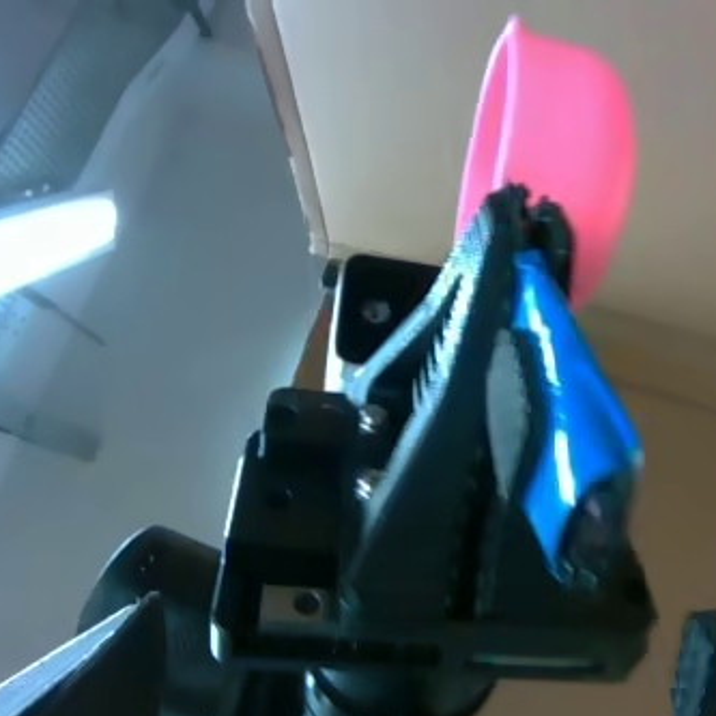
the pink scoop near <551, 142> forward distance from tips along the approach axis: 8 cm.
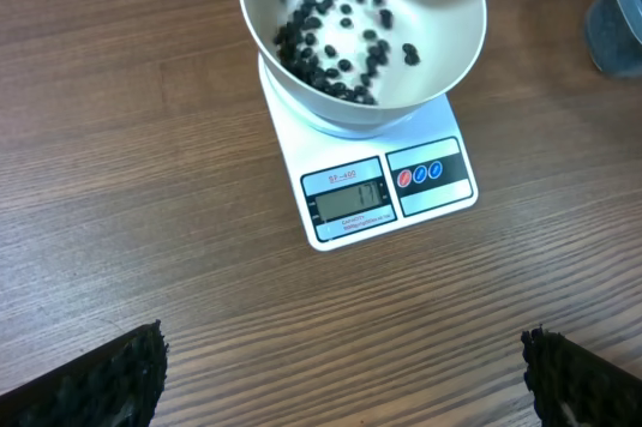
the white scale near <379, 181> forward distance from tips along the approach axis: 23 cm.
